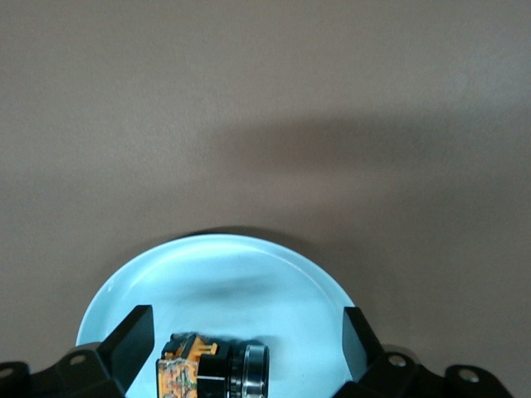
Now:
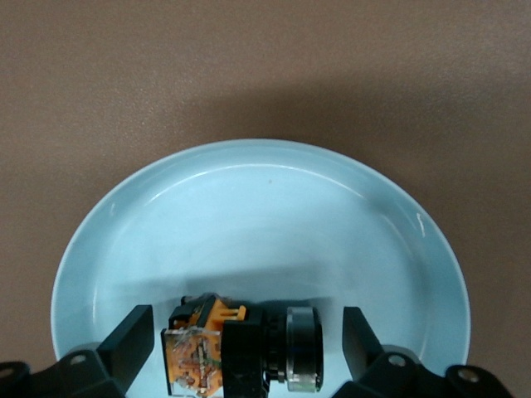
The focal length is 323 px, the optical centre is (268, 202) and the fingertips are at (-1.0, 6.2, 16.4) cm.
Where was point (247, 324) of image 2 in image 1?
[217, 357]
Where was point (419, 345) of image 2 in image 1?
[339, 378]
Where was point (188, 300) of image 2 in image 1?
[176, 337]
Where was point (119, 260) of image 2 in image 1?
[126, 306]
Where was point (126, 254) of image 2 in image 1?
[132, 301]
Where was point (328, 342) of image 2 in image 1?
[273, 371]
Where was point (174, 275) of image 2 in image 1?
[166, 318]
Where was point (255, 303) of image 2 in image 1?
[224, 340]
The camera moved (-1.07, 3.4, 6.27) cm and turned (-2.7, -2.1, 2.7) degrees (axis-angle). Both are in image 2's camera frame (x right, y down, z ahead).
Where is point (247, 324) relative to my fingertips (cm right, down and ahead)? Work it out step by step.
In image 1: (217, 357)
Lens distortion: small, but the parallax is too slight for a reliable depth
Depth by eye: about 13.5 cm
Right of the camera = (x - centre x) * depth / focal length = (247 - 268) * 13.5 / 323 = -0.9 cm
Down from the camera = (y - centre y) * depth / focal length = (324 - 202) * 13.5 / 323 = 5.1 cm
Offset = (right, down, depth) - fingertips = (-0.9, 5.1, 13.5) - (-1.0, 6.2, 16.4) = (0.1, -1.1, -2.9) cm
If I closed now, would that point be between the fingertips? maybe
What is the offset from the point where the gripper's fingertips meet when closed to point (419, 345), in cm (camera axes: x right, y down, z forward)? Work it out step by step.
In image 1: (339, 378)
Lens distortion: small
Corrected for the turn = (339, 378) rotated by (2.7, 2.1, -2.7) degrees = (357, 357)
Parallax in x = 357 - 419 = -62 px
Pixels from centre = 357 - 268 = 89 px
Depth = (focal length * move right - pixels from centre * move ahead) / parallax = (323 * (-1.07) - 89 * 6.27) / (-62) = (-345.61 - 558.03) / (-62) = -903.64 / (-62) = 14.6 cm
Right of the camera = (x - centre x) * depth / focal length = (419 - 268) * 14.6 / 323 = 6.8 cm
Down from the camera = (y - centre y) * depth / focal length = (345 - 202) * 14.6 / 323 = 6.5 cm
Offset = (right, down, depth) - fingertips = (6.8, 6.5, 14.6) - (-1.0, 6.2, 16.4) = (7.8, 0.3, -1.8) cm
If I closed now, would that point be between the fingertips? no
